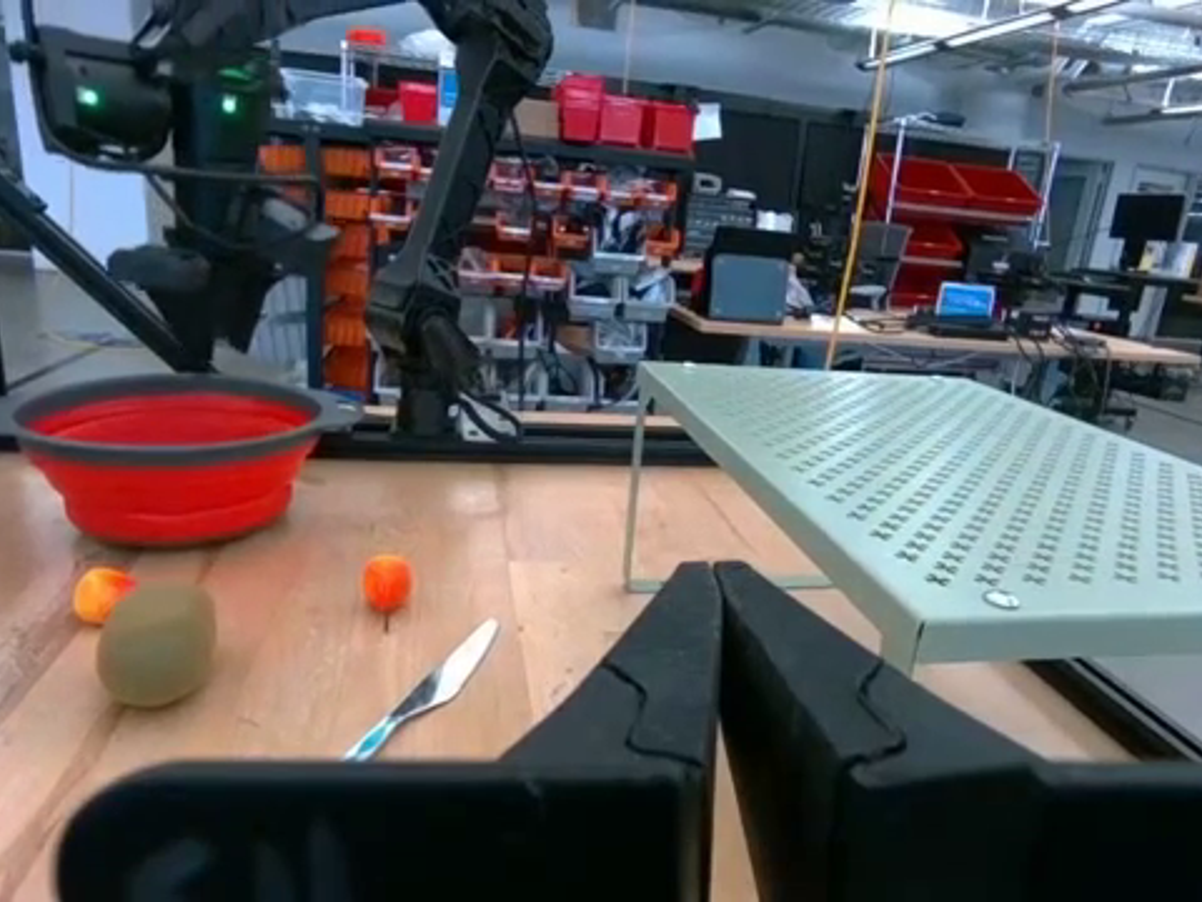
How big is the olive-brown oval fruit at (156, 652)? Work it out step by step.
Physical size ≈ 5.6 cm
Endpoints: (156, 585), (156, 705)
Size in the image = 705 − 585 = 120 px
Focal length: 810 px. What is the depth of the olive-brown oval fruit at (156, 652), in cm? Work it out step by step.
Depth = focal length × physical size / size in the image = 810 × 5.6 / 120 = 37.8 cm
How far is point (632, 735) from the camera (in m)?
0.060
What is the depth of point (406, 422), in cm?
74.8
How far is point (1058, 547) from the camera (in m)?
0.261
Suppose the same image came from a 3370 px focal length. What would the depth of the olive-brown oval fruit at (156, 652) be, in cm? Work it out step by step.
Depth = focal length × physical size / size in the image = 3370 × 5.6 / 120 = 157.3 cm
